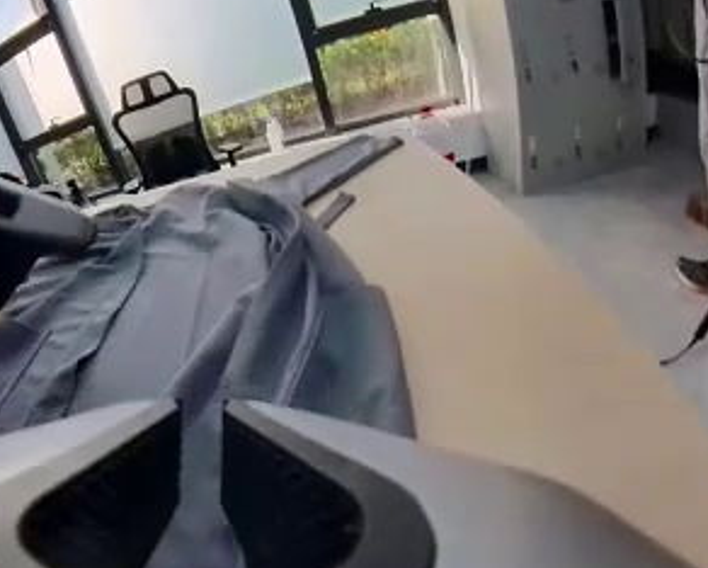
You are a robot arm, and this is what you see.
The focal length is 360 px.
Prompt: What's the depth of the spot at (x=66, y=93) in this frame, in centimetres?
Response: 191.4 centimetres

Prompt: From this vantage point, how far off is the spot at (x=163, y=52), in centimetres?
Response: 193.4 centimetres

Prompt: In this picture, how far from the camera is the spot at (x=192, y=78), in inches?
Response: 81.9 inches

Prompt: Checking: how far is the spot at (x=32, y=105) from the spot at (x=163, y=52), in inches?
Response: 50.1 inches

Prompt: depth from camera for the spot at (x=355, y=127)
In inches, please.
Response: 93.9 inches

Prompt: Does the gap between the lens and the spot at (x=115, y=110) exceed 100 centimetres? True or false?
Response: true

